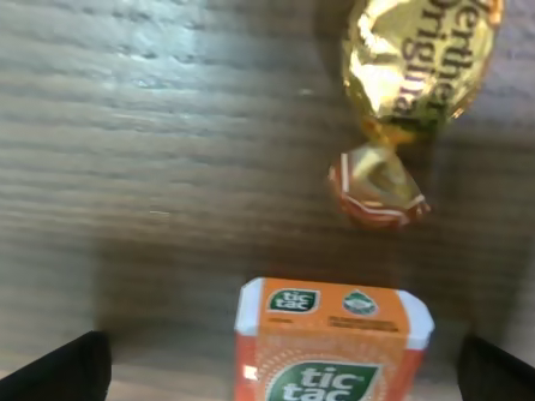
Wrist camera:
Q: How far should the hand move laterally to line up with the orange mint box at (332, 349) in inches? Leave out the unit. Use signs: + is left.
A: -0.5
Q: Operator here: in the gripper camera, should I jog up or down to aim at the orange mint box at (332, 349)?
A: up
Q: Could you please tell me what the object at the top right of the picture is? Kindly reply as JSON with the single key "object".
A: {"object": "candy in a gold wrapper"}
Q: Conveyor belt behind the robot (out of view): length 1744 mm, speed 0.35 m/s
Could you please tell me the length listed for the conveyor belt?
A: 1744 mm
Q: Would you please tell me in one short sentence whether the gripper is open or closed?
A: The gripper is open.
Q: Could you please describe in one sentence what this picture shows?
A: An orange Tic Tac box and a gold-wrapped Werther's Original candy lie on a dark wood-grain surface, with two dark gripper fingertips at the lower edges.
